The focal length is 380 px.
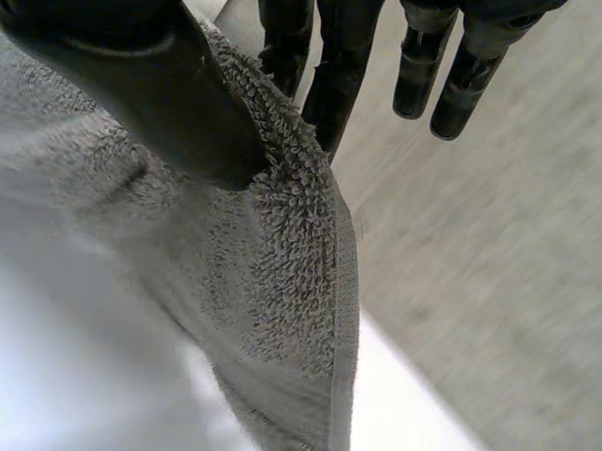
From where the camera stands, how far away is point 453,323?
0.601 meters

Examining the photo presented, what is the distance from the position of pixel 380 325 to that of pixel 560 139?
39.3 cm

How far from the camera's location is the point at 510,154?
578mm

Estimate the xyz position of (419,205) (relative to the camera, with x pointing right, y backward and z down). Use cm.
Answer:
(19.8, -64.1, -3.3)

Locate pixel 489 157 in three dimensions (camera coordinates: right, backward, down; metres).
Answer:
(0.292, -0.592, -0.105)

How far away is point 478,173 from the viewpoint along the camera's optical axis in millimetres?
599

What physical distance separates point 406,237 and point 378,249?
0.168 ft

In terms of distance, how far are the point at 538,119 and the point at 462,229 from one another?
195mm

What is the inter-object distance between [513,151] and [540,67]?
12.9 centimetres

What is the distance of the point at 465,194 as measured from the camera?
1.989 ft

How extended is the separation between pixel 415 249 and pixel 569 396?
0.930 feet

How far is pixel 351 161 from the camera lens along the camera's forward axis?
70.7cm

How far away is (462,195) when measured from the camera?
0.608 m

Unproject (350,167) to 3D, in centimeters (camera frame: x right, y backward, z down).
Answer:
(9.1, -70.7, -10.7)

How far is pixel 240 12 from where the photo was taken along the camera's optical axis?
870mm

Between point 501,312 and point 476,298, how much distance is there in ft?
0.126

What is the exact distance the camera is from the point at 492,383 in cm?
56.9

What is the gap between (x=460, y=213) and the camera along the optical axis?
1.994 ft
